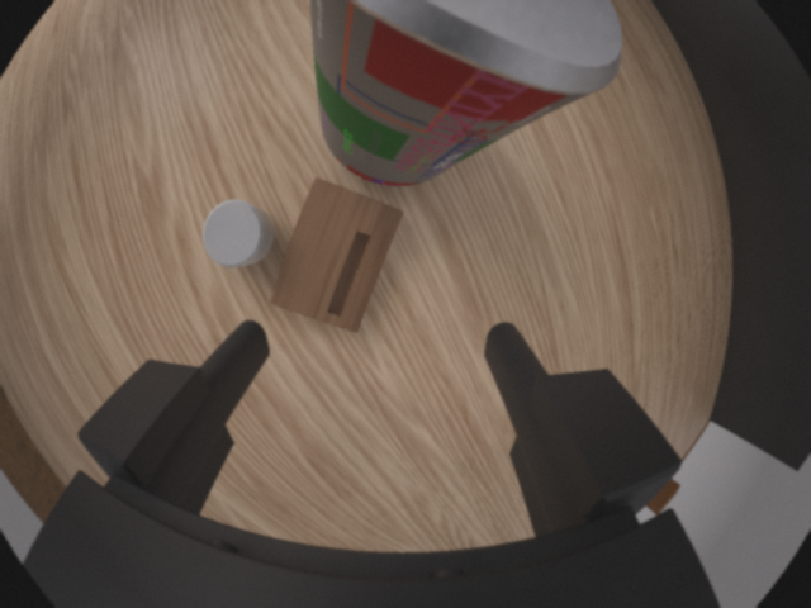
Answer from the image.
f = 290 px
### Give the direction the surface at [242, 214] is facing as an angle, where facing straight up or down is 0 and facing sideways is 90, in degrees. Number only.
0

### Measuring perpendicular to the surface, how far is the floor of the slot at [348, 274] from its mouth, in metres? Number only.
0.005

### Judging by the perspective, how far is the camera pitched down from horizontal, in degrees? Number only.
72

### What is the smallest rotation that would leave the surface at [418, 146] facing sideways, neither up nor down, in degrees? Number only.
0

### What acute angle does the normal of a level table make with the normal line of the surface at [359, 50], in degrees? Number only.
90

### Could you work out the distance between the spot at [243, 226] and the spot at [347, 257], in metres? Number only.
0.050

